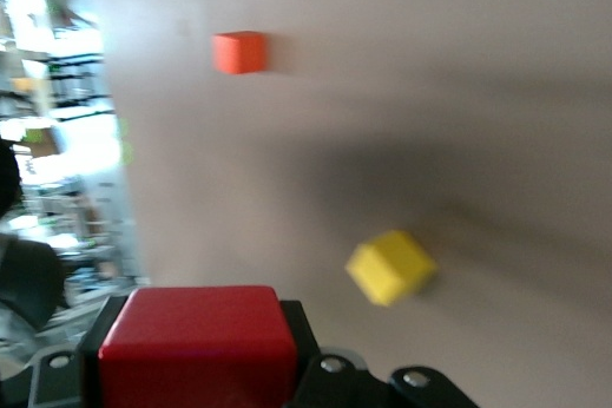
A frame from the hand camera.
Question: For a viewer looking at a mirror reflection of this photo, which item sits on the right-hand side, the yellow cube near [389, 267] or the red block near [197, 361]?
Answer: the red block

Question: Were both items moved onto the same ray from the camera without changing their distances, which would be the occluder, the yellow cube near [389, 267] or the red block near [197, 361]?
Answer: the red block

Question: Suppose both were swapped for identical balls at the same spots. Which ball would appear larger, the red block near [197, 361] or the yellow cube near [389, 267]?
Answer: the red block

Question: In a left-right mirrored copy of the photo, which side of the yellow cube near [389, 267] is the red block near [197, 361] on, left or right?
Answer: right

